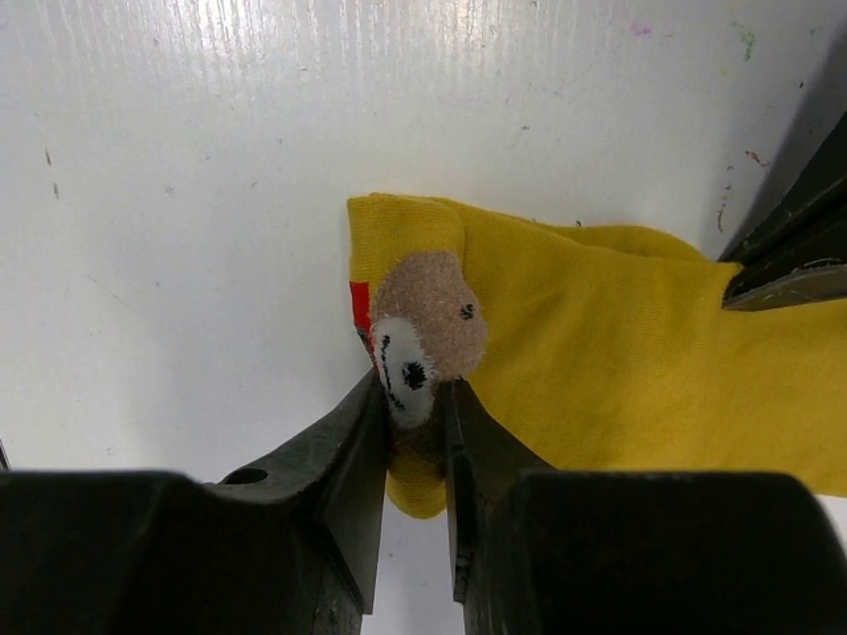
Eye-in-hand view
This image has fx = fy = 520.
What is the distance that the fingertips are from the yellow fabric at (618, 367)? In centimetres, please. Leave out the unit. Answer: 6.4
